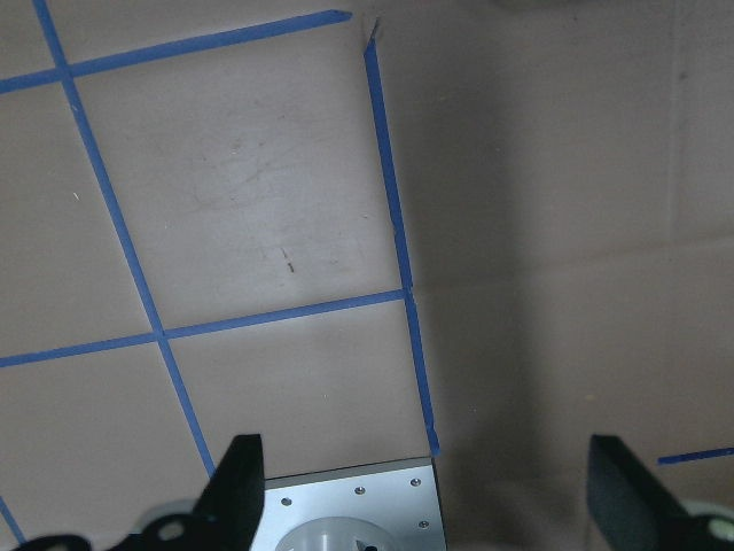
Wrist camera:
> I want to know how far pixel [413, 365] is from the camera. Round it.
55 cm
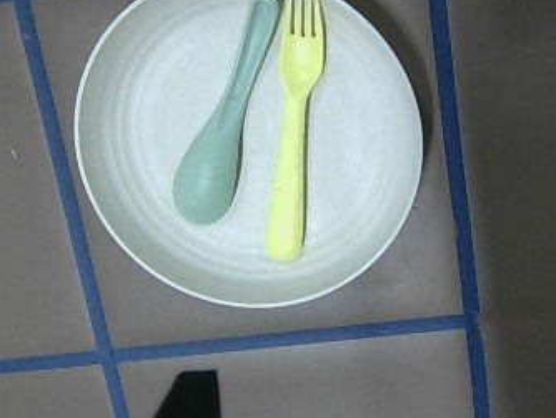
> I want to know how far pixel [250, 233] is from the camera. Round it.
51 cm
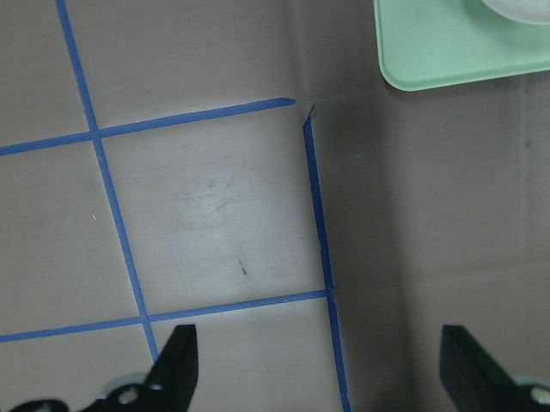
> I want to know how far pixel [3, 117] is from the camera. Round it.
47 cm
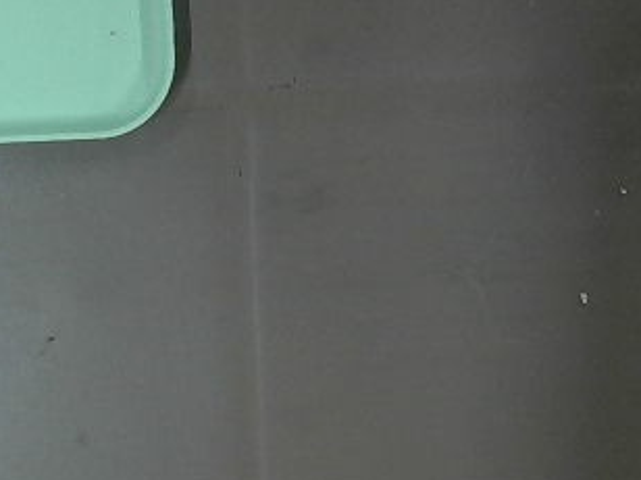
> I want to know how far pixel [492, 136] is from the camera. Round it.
45 cm
